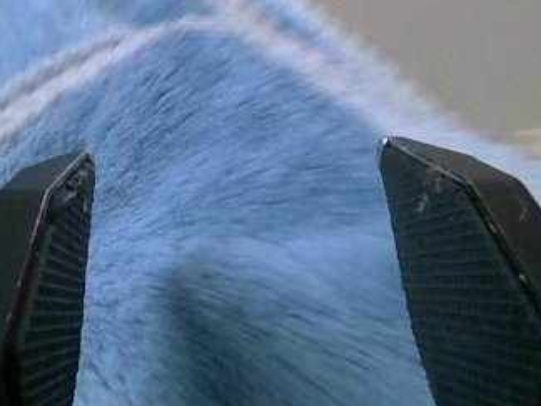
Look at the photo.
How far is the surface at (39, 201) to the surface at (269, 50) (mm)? ~86 mm
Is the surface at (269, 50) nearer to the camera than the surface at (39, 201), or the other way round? the surface at (39, 201)
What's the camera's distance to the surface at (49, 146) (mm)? ~138 mm
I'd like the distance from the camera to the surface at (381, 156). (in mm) ~105 mm
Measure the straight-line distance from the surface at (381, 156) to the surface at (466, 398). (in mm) ~38 mm
